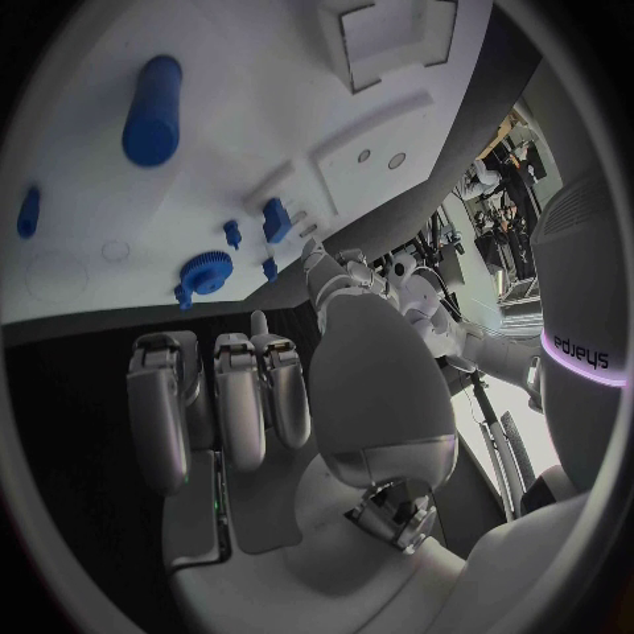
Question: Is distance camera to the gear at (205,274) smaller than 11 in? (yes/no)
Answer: Yes.

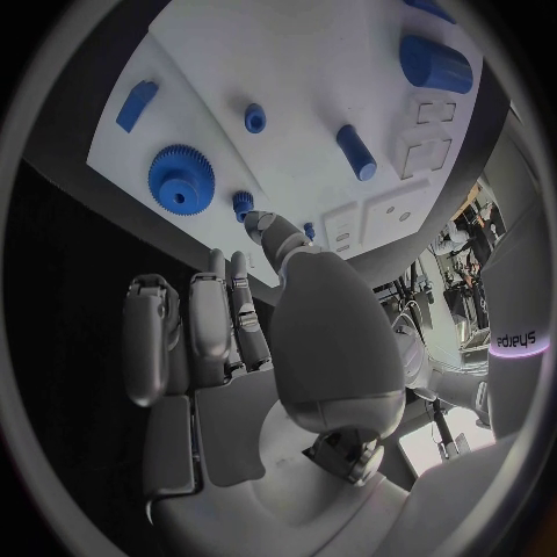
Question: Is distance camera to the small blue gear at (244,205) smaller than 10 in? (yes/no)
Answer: Yes.

